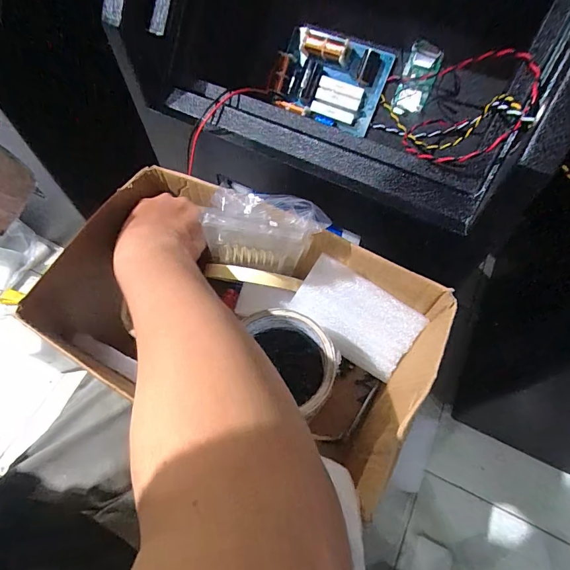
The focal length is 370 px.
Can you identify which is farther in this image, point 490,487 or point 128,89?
point 490,487

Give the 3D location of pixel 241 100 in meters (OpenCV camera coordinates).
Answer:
(-0.053, -0.223, 0.450)

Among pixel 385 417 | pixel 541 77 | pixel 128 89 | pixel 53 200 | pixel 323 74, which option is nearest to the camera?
pixel 385 417

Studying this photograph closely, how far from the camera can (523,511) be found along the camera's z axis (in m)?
0.727

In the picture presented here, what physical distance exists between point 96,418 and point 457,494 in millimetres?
711

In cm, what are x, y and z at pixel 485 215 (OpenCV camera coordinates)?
(19.7, -6.9, 36.6)

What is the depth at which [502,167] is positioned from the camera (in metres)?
0.353

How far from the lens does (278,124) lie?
1.427 feet

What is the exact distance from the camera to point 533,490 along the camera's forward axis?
0.741 meters

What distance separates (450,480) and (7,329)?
106.6 centimetres

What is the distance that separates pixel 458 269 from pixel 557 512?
646 millimetres

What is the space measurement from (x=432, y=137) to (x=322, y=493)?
0.475 m

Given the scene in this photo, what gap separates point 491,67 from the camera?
449 mm

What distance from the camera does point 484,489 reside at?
74.8 cm

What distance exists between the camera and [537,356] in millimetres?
520

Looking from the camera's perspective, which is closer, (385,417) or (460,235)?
(385,417)

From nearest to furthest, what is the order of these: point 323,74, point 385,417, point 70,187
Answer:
point 385,417, point 323,74, point 70,187

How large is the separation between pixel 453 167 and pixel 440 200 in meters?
0.036

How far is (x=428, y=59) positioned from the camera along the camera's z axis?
467mm

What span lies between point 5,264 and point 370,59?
96.4cm

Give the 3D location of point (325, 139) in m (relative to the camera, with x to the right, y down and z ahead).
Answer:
(0.047, -0.167, 0.425)

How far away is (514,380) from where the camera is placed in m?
0.554
